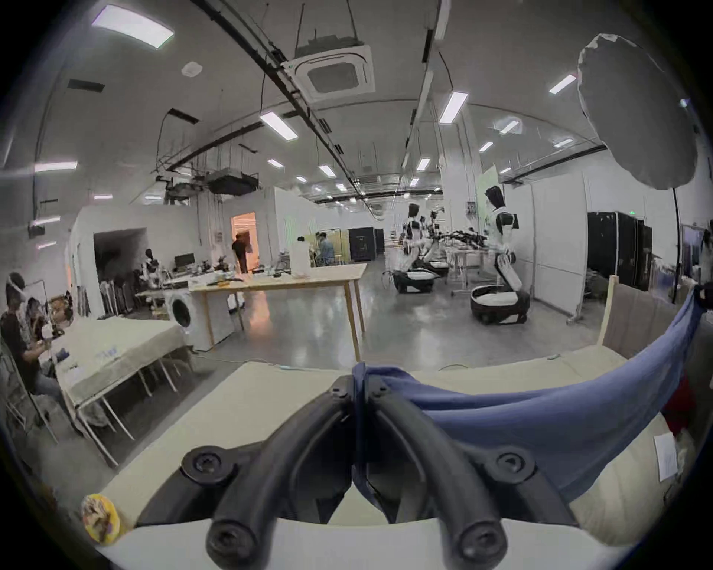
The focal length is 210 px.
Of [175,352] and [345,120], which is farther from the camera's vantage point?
[345,120]

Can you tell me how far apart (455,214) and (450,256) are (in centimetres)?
149.8

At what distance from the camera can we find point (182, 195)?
5.02 metres

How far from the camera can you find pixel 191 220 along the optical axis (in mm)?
5676

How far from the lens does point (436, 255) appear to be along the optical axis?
4.71 m

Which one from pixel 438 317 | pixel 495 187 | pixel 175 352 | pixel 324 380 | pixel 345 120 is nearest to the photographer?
pixel 324 380

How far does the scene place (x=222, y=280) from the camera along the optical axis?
1.94 m

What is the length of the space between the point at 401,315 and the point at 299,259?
1603mm

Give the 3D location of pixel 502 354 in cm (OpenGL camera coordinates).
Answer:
(128.9, -60.6, -151.8)

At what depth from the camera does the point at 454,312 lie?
2.61 m

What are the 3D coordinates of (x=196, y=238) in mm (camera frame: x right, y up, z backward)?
(-5609, 1658, -5882)

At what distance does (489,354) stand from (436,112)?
6347mm

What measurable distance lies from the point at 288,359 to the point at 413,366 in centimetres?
114.5

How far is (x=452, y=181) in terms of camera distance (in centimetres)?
482.8

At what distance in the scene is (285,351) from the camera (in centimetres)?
201.2

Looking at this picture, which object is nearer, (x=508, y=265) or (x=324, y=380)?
(x=324, y=380)

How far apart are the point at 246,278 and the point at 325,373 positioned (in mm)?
1517

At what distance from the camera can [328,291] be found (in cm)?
449.6

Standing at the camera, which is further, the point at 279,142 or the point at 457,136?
the point at 279,142

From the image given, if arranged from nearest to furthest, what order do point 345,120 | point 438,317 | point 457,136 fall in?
point 438,317
point 457,136
point 345,120

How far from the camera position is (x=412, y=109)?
4.82 meters

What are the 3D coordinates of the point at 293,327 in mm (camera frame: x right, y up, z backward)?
(-839, -555, -2669)

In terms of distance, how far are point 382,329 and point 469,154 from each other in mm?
5320
